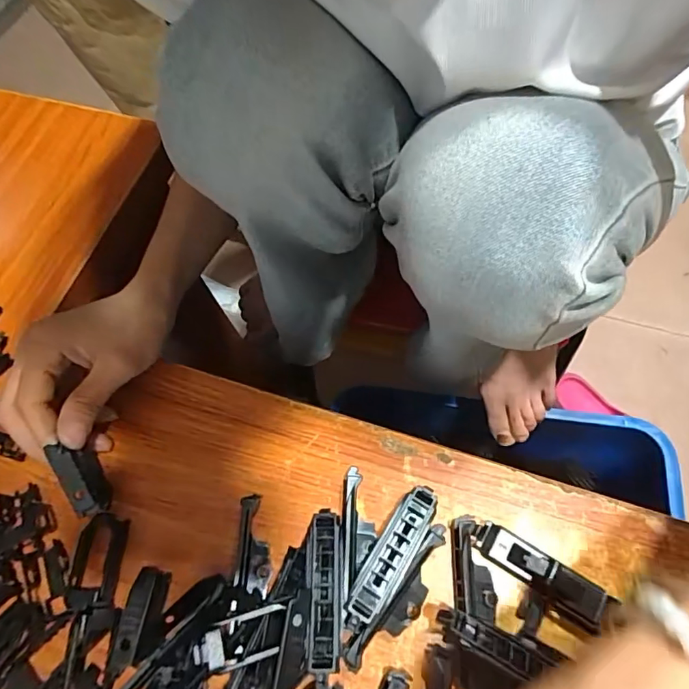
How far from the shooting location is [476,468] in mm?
294

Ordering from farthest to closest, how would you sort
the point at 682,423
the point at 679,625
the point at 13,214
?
1. the point at 682,423
2. the point at 13,214
3. the point at 679,625

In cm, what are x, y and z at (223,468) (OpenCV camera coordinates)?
(-7.4, 7.6, 30.6)

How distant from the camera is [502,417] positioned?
0.51 meters

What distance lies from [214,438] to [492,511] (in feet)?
0.57

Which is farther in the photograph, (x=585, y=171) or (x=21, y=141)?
(x=21, y=141)

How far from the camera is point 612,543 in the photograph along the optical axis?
271 mm

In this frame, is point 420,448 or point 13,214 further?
point 13,214

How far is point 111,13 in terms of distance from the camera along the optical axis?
2.064 ft

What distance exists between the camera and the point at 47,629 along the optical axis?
27.1 cm

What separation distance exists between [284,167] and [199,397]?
16.6 cm

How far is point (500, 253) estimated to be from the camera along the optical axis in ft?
0.64

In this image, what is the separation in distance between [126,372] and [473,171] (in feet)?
0.73

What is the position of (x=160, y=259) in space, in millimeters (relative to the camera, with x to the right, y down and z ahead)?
(-125, -58, 337)

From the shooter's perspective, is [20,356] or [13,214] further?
[13,214]

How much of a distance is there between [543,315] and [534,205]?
48mm

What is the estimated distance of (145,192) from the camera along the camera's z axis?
426 millimetres

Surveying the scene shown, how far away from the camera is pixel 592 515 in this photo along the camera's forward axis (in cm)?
27.8

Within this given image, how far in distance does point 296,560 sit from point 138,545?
0.10 meters

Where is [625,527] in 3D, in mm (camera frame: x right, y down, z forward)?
(158, 103, 274)

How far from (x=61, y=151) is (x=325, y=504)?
371 millimetres

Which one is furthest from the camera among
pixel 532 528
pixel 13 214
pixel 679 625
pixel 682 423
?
pixel 682 423

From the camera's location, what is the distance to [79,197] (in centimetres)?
40.3
